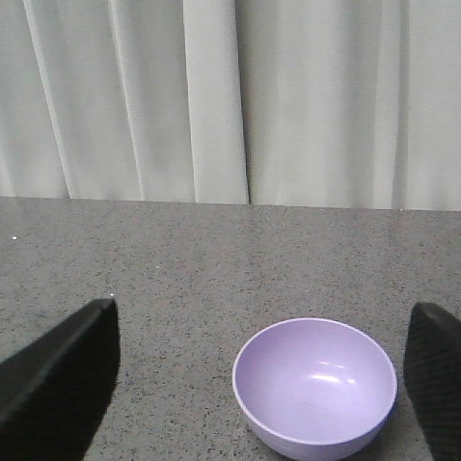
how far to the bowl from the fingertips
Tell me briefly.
Looks like 13.4 inches.
